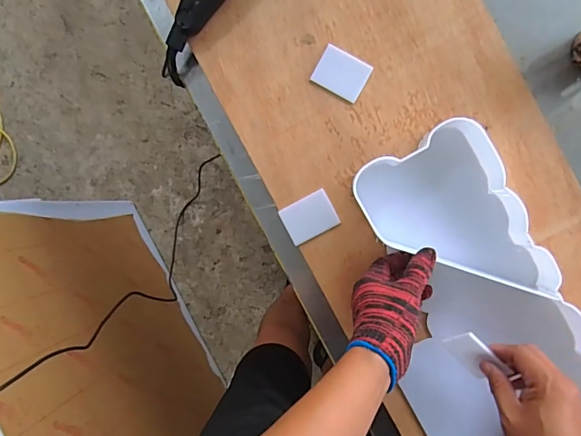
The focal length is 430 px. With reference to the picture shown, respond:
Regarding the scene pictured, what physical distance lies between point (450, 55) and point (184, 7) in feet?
1.071

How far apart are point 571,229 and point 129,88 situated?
49.94 inches

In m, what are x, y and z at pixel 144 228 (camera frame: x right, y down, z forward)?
(-0.445, 0.031, 1.339)

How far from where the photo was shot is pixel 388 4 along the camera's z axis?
519 millimetres

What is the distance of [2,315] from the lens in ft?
2.438

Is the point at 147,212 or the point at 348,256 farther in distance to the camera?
the point at 147,212

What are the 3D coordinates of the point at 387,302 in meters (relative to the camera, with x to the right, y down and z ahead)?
(0.098, 0.085, 0.427)

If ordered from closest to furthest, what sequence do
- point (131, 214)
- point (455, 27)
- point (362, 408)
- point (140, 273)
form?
1. point (362, 408)
2. point (455, 27)
3. point (140, 273)
4. point (131, 214)

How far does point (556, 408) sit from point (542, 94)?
1.189 ft

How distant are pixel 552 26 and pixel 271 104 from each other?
1.188ft

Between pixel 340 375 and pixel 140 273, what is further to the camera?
pixel 140 273

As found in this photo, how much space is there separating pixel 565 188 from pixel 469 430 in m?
0.321

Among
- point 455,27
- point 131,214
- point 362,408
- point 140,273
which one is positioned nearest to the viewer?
point 362,408

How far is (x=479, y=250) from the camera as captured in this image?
1.730ft

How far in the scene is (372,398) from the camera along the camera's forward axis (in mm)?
385

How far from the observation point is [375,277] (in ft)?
1.552

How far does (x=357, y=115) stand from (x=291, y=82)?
3.64 inches

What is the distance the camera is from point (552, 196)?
50.5cm

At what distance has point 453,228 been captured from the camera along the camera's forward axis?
53.4cm

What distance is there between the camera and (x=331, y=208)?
534 millimetres

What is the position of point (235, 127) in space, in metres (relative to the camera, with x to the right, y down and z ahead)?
(-0.069, -0.116, 0.551)

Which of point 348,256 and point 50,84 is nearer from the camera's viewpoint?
point 348,256

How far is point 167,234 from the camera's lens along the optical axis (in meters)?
1.350
